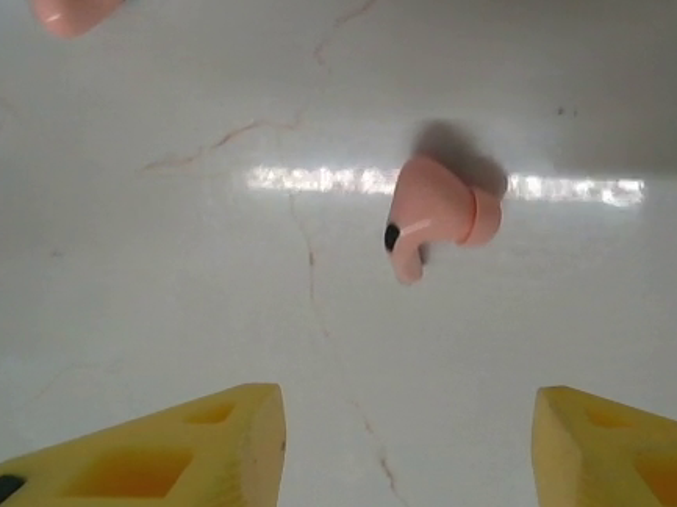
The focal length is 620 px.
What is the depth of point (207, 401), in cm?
8.3
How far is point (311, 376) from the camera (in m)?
0.167
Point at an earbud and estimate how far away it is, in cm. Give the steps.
Pixel: (437, 208)
Endpoints: (407, 163), (449, 240)
Apparent span = √((449 - 407)² + (240 - 163)²) = 88 px
Physical span ≈ 1.7 cm
Depth = focal length × physical span / apparent span = 620 × 1.7 / 88 = 12.0 cm
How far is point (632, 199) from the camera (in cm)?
11.9
